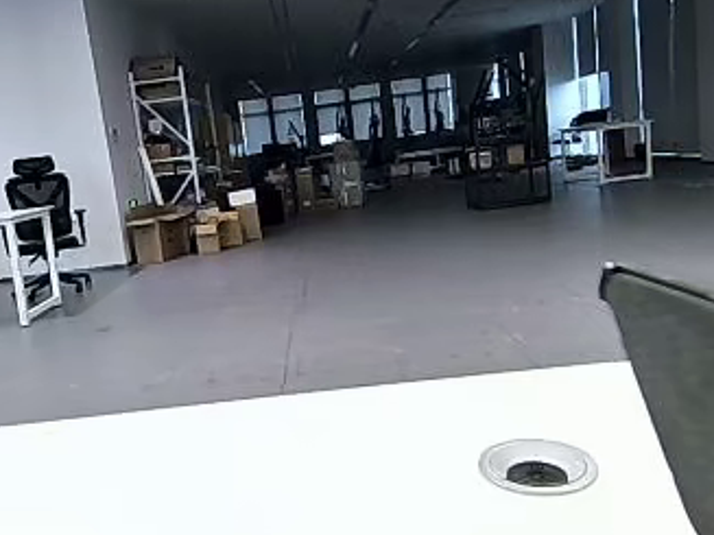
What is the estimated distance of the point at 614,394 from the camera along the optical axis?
47.8 cm

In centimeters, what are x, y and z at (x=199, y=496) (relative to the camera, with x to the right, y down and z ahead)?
(-9.7, 14.1, 40.1)

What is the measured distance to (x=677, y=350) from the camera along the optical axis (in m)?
0.08

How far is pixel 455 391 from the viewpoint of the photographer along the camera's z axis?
0.51m

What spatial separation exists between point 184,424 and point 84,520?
0.385ft

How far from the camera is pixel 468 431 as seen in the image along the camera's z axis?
1.473 ft

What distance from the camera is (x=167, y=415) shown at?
1.716 ft

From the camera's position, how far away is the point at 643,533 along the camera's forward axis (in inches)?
13.17

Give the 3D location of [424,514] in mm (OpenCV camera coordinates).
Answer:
(37, 136, 364)

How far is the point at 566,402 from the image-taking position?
0.47 metres

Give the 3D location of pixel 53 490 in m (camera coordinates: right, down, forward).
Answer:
(-0.200, 0.147, 0.428)

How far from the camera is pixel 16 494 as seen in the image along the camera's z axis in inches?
16.82

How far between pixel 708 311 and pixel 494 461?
35.8 cm

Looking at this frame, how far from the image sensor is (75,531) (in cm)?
38.2
